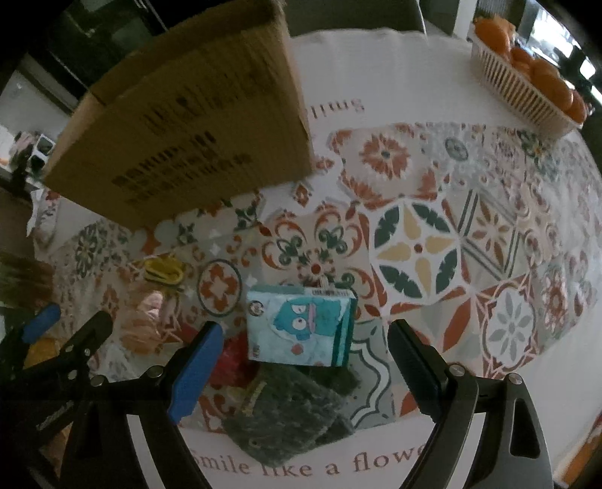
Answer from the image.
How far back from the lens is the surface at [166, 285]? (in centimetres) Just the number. 18.7
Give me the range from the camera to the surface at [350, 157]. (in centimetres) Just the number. 21.0
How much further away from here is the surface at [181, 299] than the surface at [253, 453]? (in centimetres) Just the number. 6.1
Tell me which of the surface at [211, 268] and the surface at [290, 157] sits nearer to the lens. surface at [290, 157]
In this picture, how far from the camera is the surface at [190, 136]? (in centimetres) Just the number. 12.2
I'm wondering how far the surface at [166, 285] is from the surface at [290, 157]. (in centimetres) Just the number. 15.8
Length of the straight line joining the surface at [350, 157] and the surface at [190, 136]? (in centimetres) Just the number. 14.9
